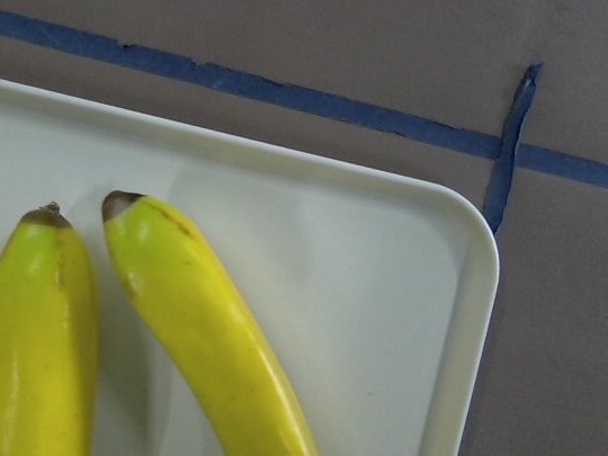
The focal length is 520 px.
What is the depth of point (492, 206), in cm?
22.1
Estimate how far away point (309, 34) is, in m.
0.216
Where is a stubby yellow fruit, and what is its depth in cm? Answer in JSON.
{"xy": [176, 282], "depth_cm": 17.9}
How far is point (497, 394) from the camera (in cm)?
22.2
